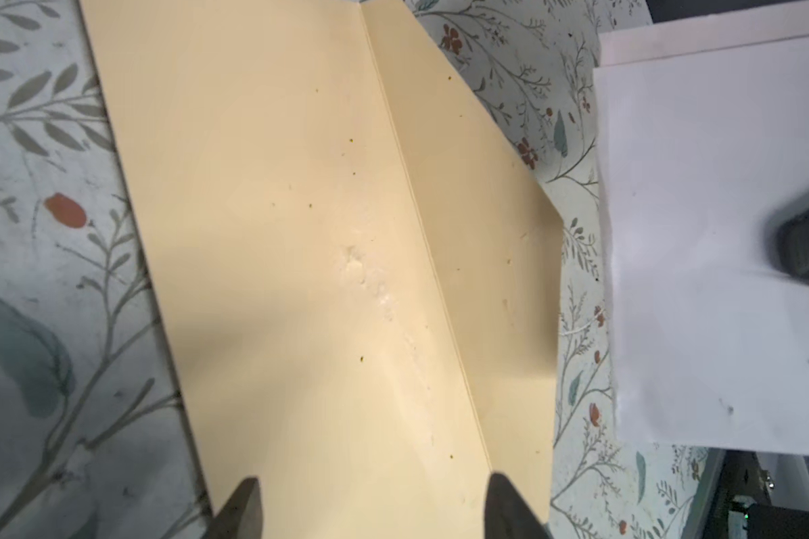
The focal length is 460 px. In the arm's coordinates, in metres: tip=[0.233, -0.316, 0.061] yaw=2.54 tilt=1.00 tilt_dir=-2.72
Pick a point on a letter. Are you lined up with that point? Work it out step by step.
Letter: pixel (761, 257)
Where the gripper would land if lowered straight down: (261, 482)
Offset right in the picture ≈ 0.115 m
Offset up in the picture ≈ 0.059 m
Picture right, in the arm's axes = (cos(yaw), sin(yaw)) = (cos(2.54), sin(2.54)) = (-0.824, 0.566)
Picture up, in the arm's axes = (-sin(yaw), cos(yaw)) = (-0.566, -0.824)
Move = offset right · picture right + offset up · picture up = 0.115 · (-0.824, 0.566) + 0.059 · (-0.566, -0.824) = (-0.128, 0.016) m
Goal = tip + move = (0.233, -0.316) + (-0.128, 0.016) = (0.105, -0.300) m
Length of the move = √((-0.128)² + 0.016²) = 0.129 m
Lined up (within 0.02 m)? 0.129 ≥ 0.02, so no
